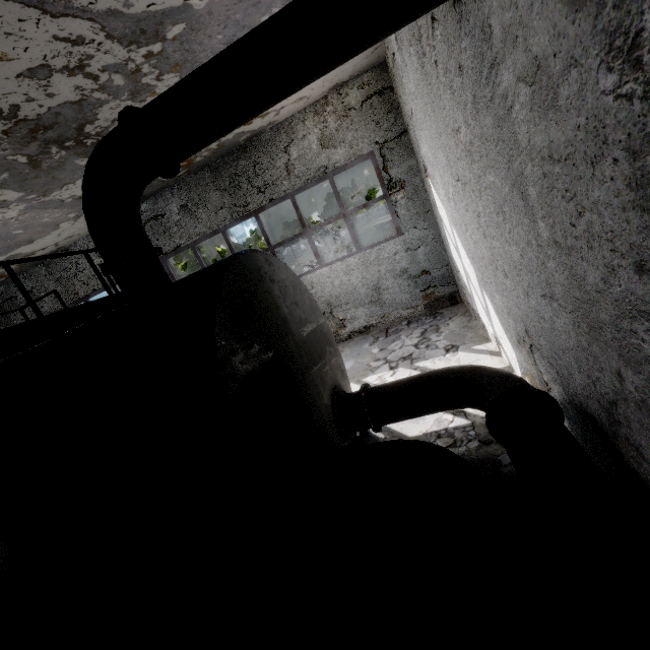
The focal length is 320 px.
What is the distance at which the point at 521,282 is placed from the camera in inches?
145

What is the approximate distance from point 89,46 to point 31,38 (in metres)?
0.63

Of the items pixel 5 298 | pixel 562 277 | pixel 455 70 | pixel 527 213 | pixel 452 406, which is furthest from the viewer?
pixel 5 298

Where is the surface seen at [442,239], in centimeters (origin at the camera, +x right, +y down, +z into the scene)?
(344, -252, 954)

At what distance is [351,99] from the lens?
8.78m

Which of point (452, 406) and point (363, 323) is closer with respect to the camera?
point (452, 406)

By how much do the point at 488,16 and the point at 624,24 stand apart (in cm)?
146

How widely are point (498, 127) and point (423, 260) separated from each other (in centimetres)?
718

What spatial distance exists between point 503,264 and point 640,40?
3.12 m

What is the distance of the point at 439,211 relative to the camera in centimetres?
823

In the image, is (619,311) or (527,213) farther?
(527,213)

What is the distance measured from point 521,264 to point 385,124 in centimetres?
723

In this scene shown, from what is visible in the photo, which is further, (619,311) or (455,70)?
(455,70)

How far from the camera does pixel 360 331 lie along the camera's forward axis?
11.0 metres

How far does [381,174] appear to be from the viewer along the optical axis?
930cm

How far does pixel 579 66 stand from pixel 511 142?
44.2 inches

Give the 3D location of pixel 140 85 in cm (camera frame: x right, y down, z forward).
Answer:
(-304, -395, 537)

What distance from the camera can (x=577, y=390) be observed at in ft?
10.3

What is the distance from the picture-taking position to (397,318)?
10602 mm

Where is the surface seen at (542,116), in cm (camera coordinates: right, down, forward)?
(139, -133, 207)

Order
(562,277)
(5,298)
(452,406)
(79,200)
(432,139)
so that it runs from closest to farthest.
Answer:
(562,277) < (452,406) < (432,139) < (79,200) < (5,298)

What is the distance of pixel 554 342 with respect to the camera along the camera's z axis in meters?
3.31

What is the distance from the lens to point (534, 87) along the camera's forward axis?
2049mm
